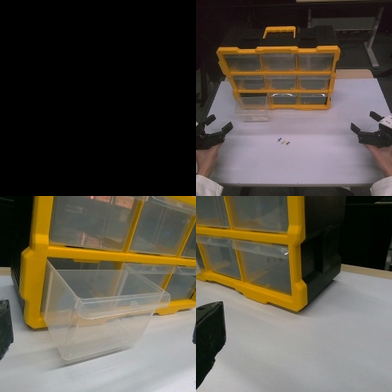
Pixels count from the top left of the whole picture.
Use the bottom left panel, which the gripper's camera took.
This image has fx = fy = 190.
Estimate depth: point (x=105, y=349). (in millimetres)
That's 221 mm.
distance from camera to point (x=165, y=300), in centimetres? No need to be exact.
Around 21 cm.
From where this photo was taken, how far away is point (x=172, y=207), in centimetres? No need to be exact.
The depth is 27 cm.
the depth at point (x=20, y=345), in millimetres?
Estimated at 228 mm.
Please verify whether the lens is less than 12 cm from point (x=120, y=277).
No
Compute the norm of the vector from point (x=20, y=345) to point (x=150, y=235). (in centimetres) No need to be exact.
Around 24 cm, point to point.
